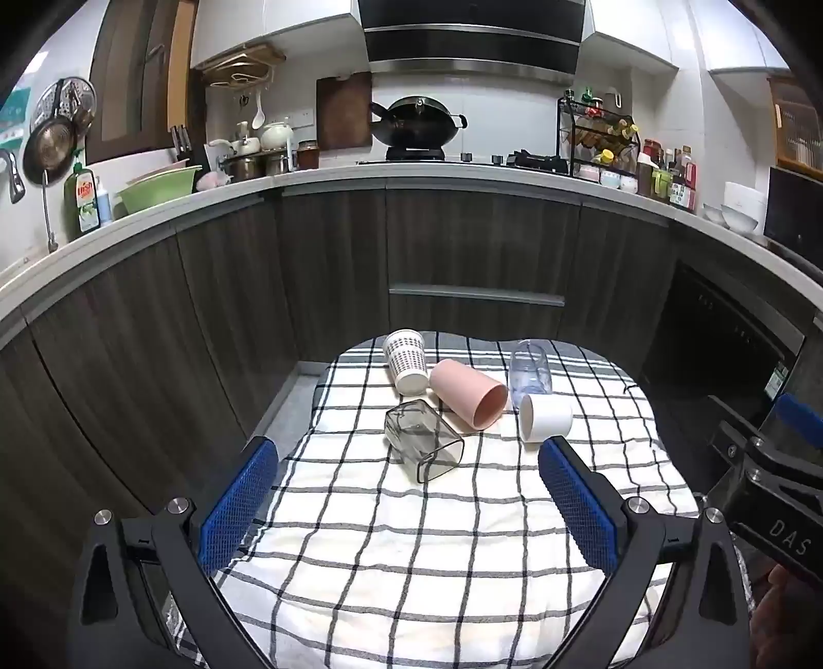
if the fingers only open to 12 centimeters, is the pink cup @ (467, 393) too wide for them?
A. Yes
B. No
B.
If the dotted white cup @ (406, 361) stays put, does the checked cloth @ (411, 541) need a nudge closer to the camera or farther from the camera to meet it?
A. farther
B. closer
A.
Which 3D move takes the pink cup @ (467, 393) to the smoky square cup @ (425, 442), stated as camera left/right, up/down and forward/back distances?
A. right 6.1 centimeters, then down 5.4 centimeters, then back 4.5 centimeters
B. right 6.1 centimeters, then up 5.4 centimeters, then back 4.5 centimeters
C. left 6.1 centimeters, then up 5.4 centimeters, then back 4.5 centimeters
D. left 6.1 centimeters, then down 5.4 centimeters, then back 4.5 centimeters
D.
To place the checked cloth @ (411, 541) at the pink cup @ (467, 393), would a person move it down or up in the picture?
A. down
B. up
B.
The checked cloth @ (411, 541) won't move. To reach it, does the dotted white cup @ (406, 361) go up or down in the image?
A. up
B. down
B.
